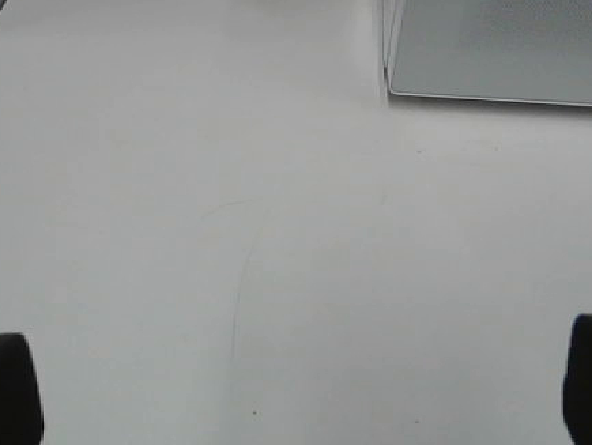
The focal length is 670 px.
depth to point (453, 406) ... 37.7 cm.
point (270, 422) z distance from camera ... 37.1 cm.
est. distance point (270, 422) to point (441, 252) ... 16.1 cm.
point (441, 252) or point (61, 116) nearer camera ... Point (441, 252).
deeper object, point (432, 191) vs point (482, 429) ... Point (432, 191).
